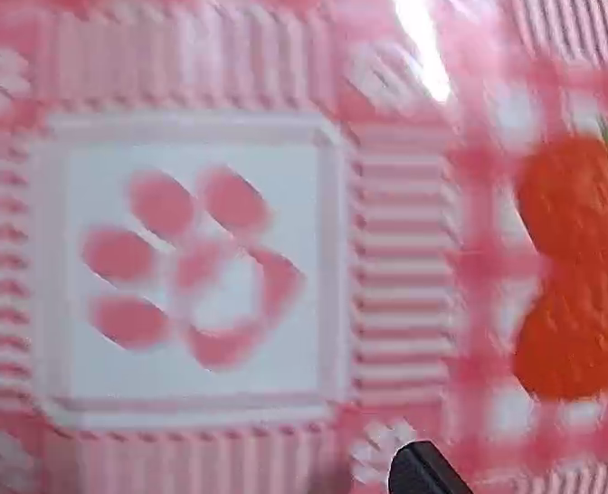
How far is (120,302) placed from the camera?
0.387 ft

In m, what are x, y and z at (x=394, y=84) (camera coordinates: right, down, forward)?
(0.024, -0.040, 0.134)

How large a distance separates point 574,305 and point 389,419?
6.3 cm

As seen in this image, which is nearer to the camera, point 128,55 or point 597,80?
point 128,55

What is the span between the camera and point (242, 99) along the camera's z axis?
0.410ft

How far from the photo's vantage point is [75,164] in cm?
11.6

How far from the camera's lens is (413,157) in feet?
0.441

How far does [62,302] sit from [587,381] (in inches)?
5.72

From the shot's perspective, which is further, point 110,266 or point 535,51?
point 535,51

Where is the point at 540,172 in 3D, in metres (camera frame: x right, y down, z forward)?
(0.066, -0.020, 0.143)

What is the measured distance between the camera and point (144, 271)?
0.119 meters

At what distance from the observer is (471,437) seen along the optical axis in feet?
0.456

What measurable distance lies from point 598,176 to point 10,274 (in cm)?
16.0

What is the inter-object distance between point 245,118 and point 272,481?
3.37 inches

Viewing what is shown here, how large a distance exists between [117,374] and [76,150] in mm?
52

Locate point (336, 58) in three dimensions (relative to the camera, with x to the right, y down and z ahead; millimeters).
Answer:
(9, -45, 130)

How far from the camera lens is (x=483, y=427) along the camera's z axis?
140 mm

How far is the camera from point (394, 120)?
133 millimetres

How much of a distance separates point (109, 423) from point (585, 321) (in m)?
0.132

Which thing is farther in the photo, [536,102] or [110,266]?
[536,102]

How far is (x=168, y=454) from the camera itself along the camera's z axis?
12.0cm
